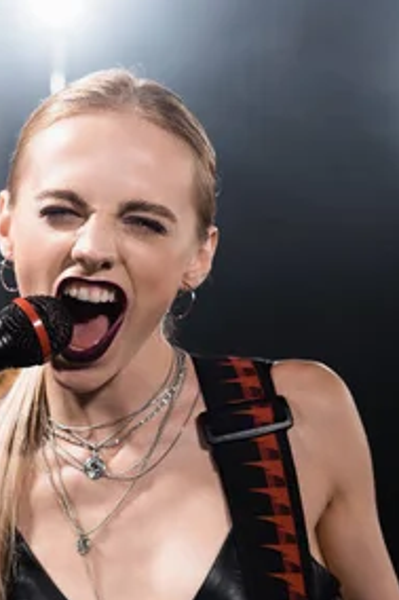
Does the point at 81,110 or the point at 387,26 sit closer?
the point at 81,110

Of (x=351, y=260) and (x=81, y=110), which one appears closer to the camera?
(x=81, y=110)

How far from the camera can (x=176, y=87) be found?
4669 mm

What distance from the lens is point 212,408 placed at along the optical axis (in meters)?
1.94

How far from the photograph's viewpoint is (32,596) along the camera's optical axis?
1.85 metres

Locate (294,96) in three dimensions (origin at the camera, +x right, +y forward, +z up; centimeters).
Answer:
(32, 479, 68)

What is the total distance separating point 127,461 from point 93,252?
317 millimetres

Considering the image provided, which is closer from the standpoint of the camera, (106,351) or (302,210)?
(106,351)

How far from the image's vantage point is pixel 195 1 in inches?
183

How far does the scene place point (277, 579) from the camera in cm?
182

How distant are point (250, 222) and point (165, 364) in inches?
112

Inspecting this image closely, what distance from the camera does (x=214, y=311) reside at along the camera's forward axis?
4.76 meters

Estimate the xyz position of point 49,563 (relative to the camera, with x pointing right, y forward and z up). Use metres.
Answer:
(-0.19, 1.87, -0.34)

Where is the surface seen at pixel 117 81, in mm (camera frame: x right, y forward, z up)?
(-112, 1951, 298)

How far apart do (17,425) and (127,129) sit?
443 mm

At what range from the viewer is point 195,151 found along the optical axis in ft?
6.43

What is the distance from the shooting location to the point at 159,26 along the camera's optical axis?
181 inches

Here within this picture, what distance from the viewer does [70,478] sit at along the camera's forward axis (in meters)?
1.94

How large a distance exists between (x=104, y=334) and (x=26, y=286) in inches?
4.7

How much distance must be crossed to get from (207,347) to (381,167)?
2.77 ft

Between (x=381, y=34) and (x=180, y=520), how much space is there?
10.4 ft
